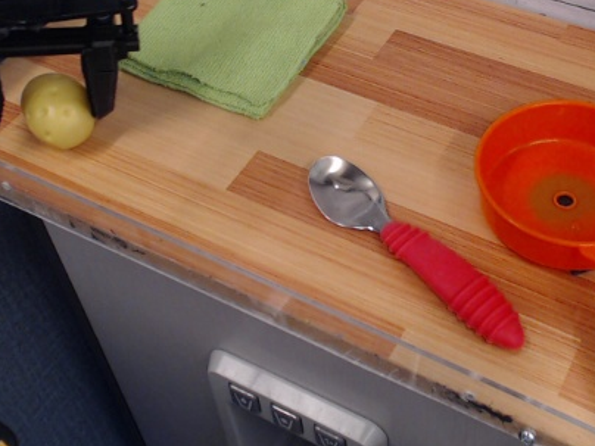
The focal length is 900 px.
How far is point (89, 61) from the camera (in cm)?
44.5
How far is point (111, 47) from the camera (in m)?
0.443
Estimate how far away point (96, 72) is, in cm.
45.0
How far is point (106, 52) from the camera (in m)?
0.443
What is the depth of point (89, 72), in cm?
44.9
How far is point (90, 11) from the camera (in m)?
0.434
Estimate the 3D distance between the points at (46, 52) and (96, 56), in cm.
2.7
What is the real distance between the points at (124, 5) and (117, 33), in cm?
1.9
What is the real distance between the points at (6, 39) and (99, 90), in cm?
5.0
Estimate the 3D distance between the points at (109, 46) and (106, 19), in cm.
1.5
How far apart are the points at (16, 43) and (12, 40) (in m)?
0.003
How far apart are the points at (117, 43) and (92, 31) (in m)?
0.014
